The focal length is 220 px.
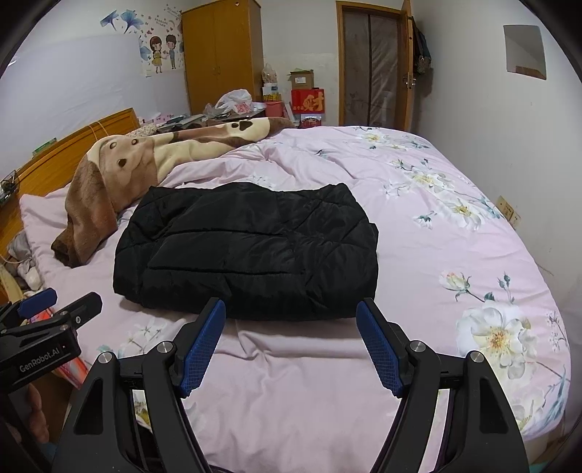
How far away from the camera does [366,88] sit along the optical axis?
2.414 meters

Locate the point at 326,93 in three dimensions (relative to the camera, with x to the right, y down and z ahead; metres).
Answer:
(0.454, -1.890, 2.333)

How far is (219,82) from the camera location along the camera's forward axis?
1905 millimetres

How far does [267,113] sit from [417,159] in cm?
206.7

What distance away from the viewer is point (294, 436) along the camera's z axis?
206mm

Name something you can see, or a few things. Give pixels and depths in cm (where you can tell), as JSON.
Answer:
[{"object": "wardrobe", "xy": [222, 54]}, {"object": "door", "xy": [371, 62], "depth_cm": 214.0}]

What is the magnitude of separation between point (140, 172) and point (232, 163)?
369mm

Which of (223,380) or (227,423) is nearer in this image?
(227,423)

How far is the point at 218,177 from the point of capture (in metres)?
0.776

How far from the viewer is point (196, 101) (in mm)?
2043

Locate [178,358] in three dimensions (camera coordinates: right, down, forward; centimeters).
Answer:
(-4.0, 4.1, 6.6)

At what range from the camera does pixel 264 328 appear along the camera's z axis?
1.095ft

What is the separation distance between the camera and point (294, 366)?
293mm

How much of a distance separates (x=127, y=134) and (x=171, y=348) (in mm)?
1574

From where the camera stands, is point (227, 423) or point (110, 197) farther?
point (110, 197)

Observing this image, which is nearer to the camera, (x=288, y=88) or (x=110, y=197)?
(x=110, y=197)

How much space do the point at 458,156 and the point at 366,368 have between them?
202.8 cm

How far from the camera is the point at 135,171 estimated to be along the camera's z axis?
2.165 feet
